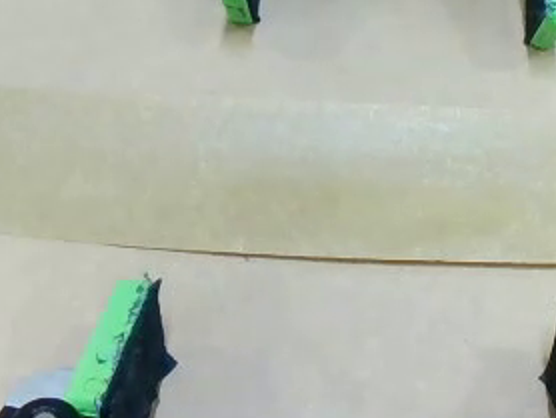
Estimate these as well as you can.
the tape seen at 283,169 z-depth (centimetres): 17.8
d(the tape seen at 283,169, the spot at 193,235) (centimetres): 2.8
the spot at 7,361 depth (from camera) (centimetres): 15.0
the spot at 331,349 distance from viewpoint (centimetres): 15.0
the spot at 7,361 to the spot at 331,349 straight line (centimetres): 7.0
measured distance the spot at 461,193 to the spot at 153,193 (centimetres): 7.5
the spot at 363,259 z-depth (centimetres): 16.2
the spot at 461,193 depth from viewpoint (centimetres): 17.1
